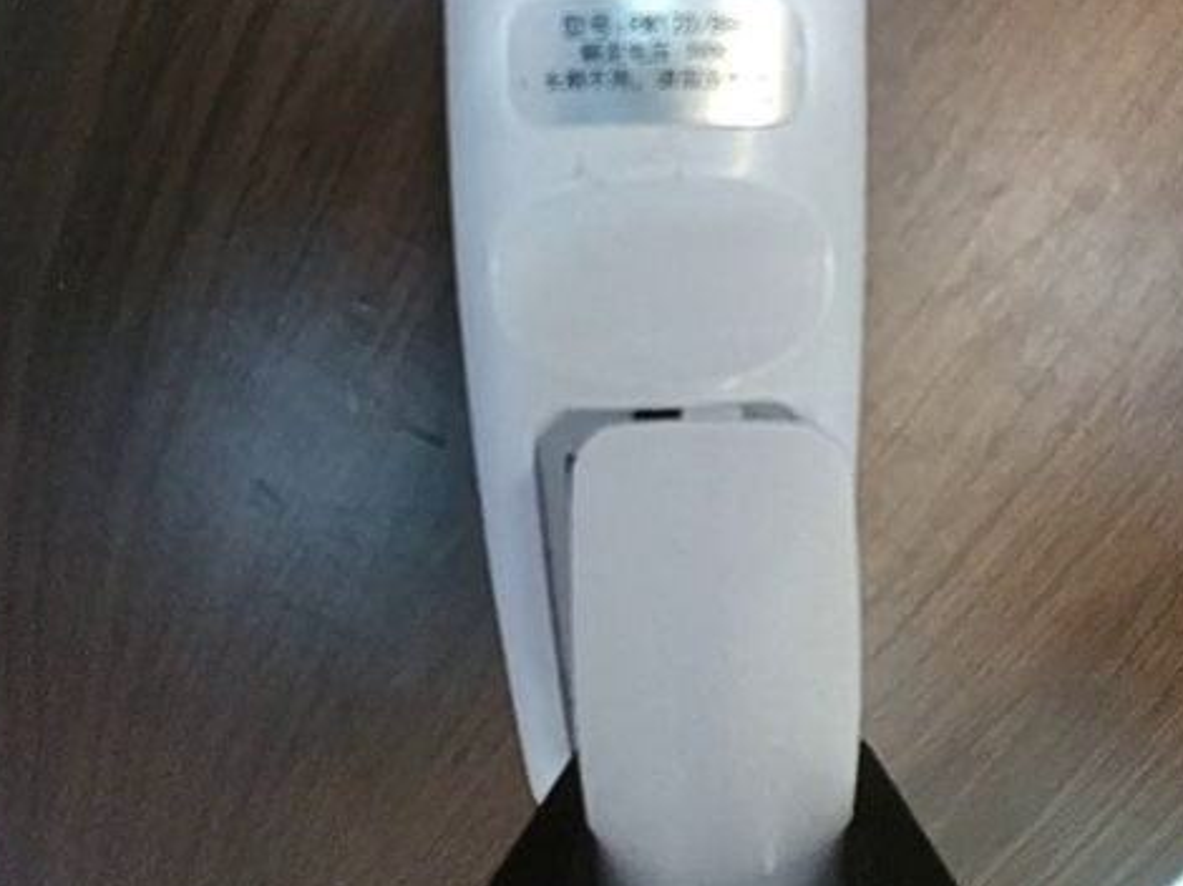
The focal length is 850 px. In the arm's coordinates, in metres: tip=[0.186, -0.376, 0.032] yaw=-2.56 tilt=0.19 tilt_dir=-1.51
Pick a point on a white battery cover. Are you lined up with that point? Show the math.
White battery cover: at (706, 665)
Spot straight below the gripper: (705, 655)
Offset right in the image ≈ -0.004 m
Offset up in the image ≈ 0.029 m
Image right, in the arm's axes = (cos(yaw), sin(yaw)) = (cos(-2.56), sin(-2.56)) = (-0.836, -0.549)
Image up, in the arm's axes = (-sin(yaw), cos(yaw)) = (0.549, -0.836)
Move = offset right × image right + offset up × image up = -0.004 × (-0.836, -0.549) + 0.029 × (0.549, -0.836) = (0.019, -0.022) m
New position = tip + move = (0.186, -0.376) + (0.019, -0.022) = (0.205, -0.398) m
Length of the move = √(0.019² + (-0.022)²) = 0.029 m
Lined up (within 0.02 m)? 0.029 ≥ 0.02, so no
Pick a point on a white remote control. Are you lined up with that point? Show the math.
White remote control: at (655, 36)
Spot straight below the gripper: (705, 655)
Offset right in the image ≈ -0.006 m
Offset up in the image ≈ 0.082 m
Image right, in the arm's axes = (cos(yaw), sin(yaw)) = (cos(-2.56), sin(-2.56)) = (-0.836, -0.549)
Image up, in the arm's axes = (-sin(yaw), cos(yaw)) = (0.549, -0.836)
Move = offset right × image right + offset up × image up = -0.006 × (-0.836, -0.549) + 0.082 × (0.549, -0.836) = (0.050, -0.065) m
New position = tip + move = (0.186, -0.376) + (0.050, -0.065) = (0.236, -0.441) m
Length of the move = √(0.050² + (-0.065)²) = 0.082 m
Lined up (within 0.02 m)? 0.082 ≥ 0.02, so no
